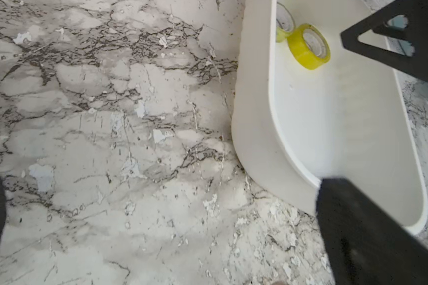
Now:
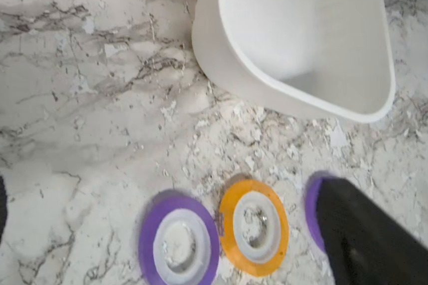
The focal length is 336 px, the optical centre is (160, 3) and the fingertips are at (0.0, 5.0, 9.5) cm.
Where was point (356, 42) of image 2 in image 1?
[382, 149]
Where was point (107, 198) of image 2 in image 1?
out of view
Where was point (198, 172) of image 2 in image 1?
[239, 275]
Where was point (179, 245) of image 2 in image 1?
out of view
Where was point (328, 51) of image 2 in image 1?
[353, 155]
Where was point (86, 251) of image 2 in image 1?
out of view
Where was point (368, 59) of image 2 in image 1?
[397, 164]
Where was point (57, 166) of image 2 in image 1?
[107, 255]
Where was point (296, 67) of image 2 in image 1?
[326, 168]
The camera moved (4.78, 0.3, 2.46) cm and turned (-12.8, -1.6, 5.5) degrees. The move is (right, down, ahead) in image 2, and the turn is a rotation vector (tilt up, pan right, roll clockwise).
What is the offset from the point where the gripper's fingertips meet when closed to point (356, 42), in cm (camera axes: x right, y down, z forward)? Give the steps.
Same point in image 1: (382, 149)
Lens distortion: small
With the camera's turn undone = (382, 149) rotated by (12.8, 1.6, -5.5) degrees = (391, 48)
Disparity in x = 391 − 356 = 35 px
Pixels from centre = 391 − 160 = 231 px
Depth = (focal length × move right − pixels from centre × move ahead) / disparity = (336 × 4.78 − 231 × 2.46) / 35 = (1606.08 − 568.26) / 35 = 1037.82 / 35 = 29.7 cm
Right of the camera ≈ 17.3 cm
Down from the camera ≈ 3.2 cm
From the fingertips = (right, down, depth) − fingertips = (17.3, 3.2, 29.7) − (0.0, 5.0, 9.5) = (17.3, -1.8, 20.2) cm
Would the fingertips close on that exact spot? no
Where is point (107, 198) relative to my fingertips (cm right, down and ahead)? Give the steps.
Same point in image 1: out of view, so can't triangulate
Estimated depth ≈ 20.6 cm
Right of the camera ≈ -3.3 cm
Down from the camera ≈ 11.2 cm
From the fingertips = (right, down, depth) − fingertips = (-3.3, 11.2, 20.6) − (0.0, 5.0, 9.5) = (-3.3, 6.2, 11.1) cm
Would the fingertips close on that exact spot? no
